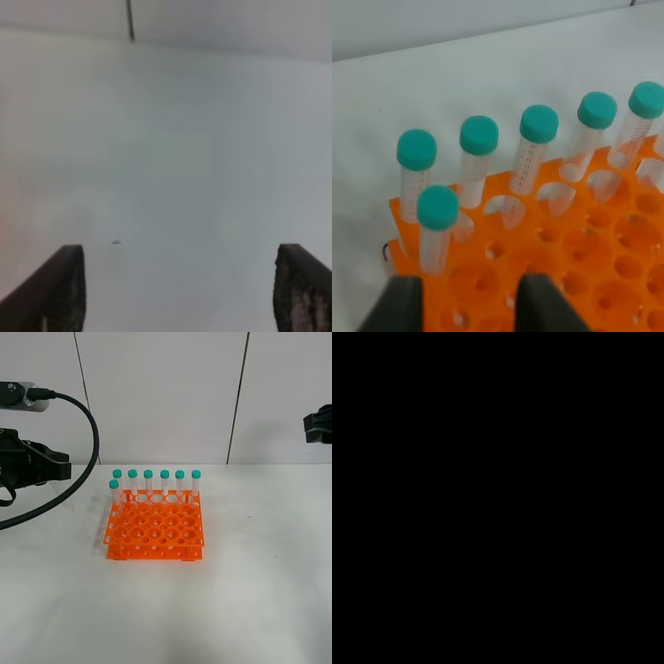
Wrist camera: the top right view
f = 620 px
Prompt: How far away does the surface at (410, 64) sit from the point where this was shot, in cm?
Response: The depth is 52.7 cm.

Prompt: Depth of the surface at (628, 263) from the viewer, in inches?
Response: 15.4 in or so.

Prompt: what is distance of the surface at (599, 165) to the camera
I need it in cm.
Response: It's roughly 41.5 cm from the lens.

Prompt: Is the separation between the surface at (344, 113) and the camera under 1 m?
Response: Yes

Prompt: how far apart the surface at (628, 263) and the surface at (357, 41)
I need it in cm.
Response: 28.8 cm

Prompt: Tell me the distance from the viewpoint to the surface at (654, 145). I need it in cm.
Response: I'd say 43.3 cm.

